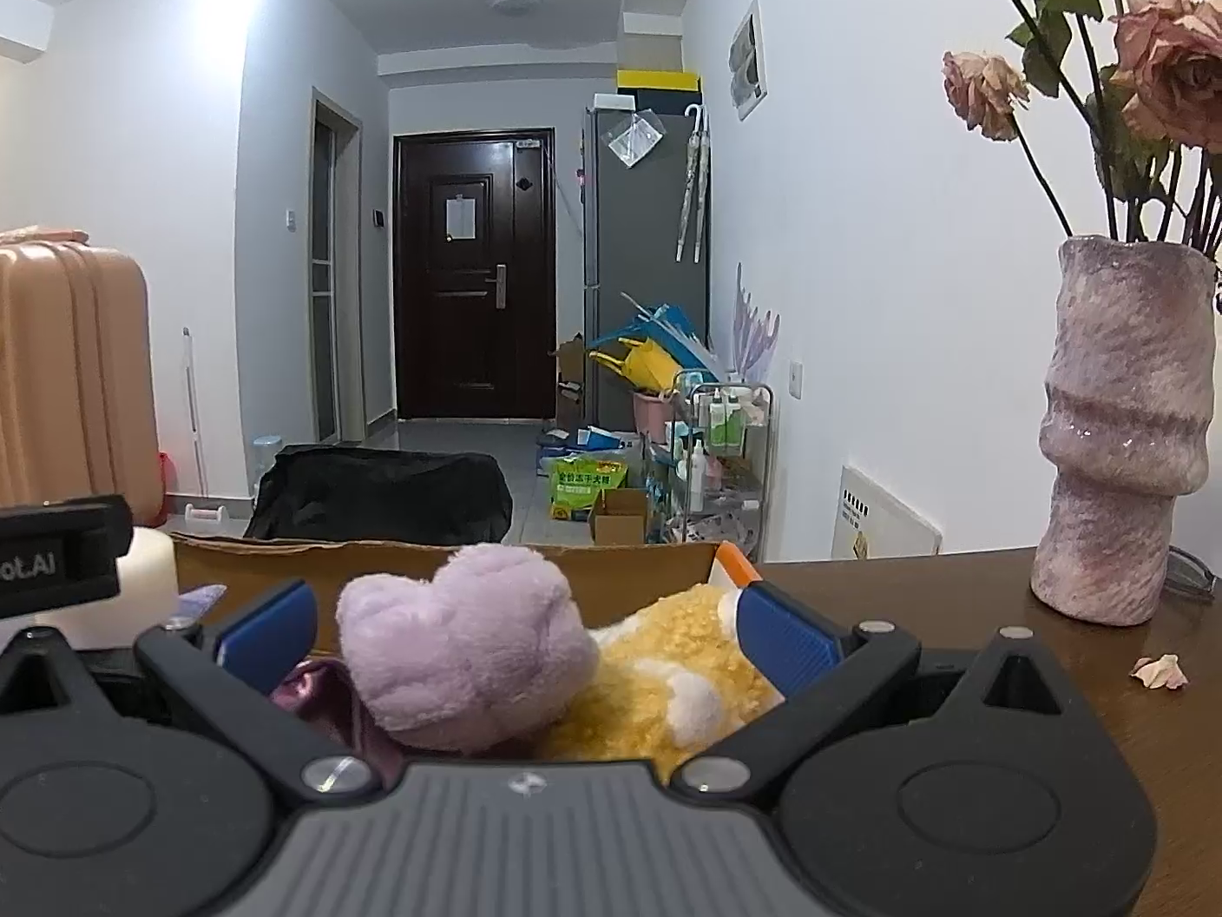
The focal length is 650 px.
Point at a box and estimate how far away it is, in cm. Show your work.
Pixel: (621, 513)
Opposite edges: (589, 517), (647, 517)
Span in the image = 647 − 589 = 58 px
Real span ≈ 18.0 cm
Distance from the camera = focal length × real span / span in the image = 650 × 18.0 / 58 = 201.7 cm
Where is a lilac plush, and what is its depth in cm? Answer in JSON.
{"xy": [472, 658], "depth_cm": 13.1}
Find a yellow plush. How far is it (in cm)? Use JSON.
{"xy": [674, 682], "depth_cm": 14.7}
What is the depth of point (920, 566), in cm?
40.5
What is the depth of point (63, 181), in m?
2.338
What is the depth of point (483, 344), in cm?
465.6
